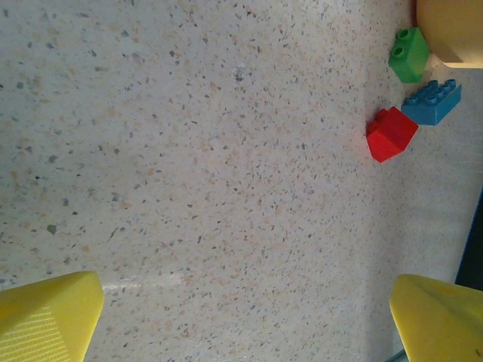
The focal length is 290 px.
> Of the two, the table located at x=189, y=151 and the loose blue brick located at x=432, y=102, which is closest to the camera?
table
> What does the loose red brick located at x=392, y=135 measure across in cm?
3.6
> What's the z-distance of the loose red brick located at x=392, y=135 from the camera in cm?
24.4
> In three-dimensional space, how far apart are the loose green brick located at x=409, y=55 and the loose blue brick located at x=432, y=102 in cm?
5.3
> Please tell me the depth of the loose green brick located at x=409, y=55 as seen from the camera. Report lengths in cm.
24.6
